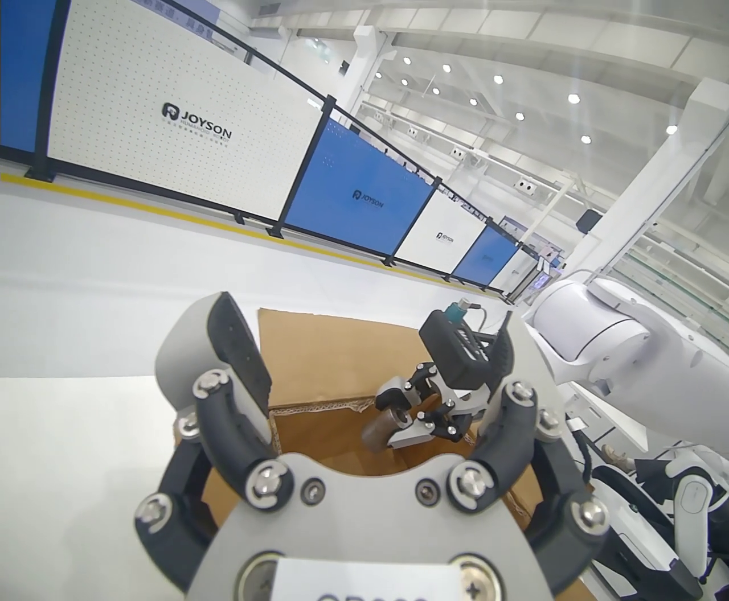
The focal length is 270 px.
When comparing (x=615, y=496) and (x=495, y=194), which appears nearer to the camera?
(x=615, y=496)

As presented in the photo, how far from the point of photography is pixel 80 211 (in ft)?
4.450

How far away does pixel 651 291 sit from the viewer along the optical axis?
667.5cm

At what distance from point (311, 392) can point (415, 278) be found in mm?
3406

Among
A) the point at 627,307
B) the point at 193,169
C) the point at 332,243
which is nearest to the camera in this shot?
the point at 627,307

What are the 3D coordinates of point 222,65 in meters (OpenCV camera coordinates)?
(-0.877, -1.381, 1.506)

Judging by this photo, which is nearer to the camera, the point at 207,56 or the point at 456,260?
the point at 207,56

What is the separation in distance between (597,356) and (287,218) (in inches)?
96.76

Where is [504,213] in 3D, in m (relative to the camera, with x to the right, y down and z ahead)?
(3.878, -2.546, 7.847)

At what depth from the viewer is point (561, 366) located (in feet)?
0.868

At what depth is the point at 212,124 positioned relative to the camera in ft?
5.492

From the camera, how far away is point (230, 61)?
4.948ft

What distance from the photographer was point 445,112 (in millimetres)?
8233

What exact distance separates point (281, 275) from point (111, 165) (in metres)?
1.211

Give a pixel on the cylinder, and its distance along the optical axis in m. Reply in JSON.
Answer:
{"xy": [386, 428], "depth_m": 0.304}

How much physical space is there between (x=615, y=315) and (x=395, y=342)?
0.284 meters

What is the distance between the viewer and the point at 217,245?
1807mm

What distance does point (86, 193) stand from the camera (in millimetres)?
1484
